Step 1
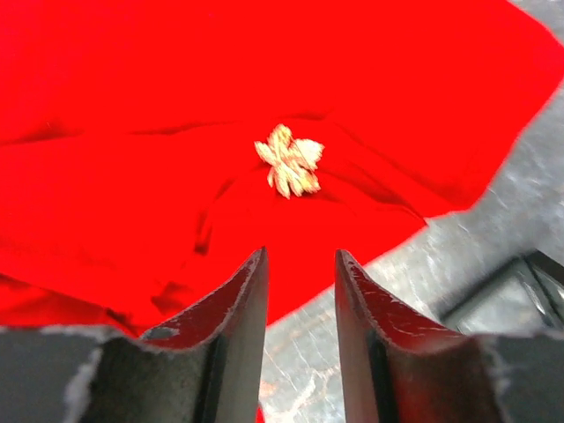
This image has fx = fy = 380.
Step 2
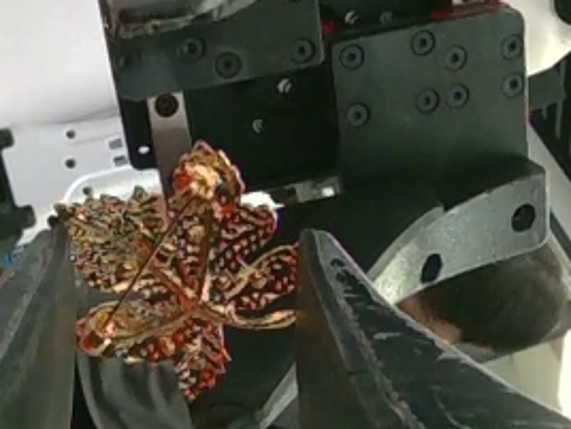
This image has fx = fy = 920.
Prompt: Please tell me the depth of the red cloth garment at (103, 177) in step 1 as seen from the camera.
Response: Maybe 7.6 inches.

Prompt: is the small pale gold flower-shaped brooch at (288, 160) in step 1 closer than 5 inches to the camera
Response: no

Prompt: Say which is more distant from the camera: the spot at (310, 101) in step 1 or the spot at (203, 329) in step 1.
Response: The spot at (310, 101) in step 1 is further away.

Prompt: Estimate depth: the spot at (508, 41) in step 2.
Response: 9.0 inches or so.

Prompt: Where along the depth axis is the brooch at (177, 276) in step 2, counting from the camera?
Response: The brooch at (177, 276) in step 2 sits about 5.9 inches away.

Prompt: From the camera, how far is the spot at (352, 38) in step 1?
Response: Somewhere near 8.4 inches.

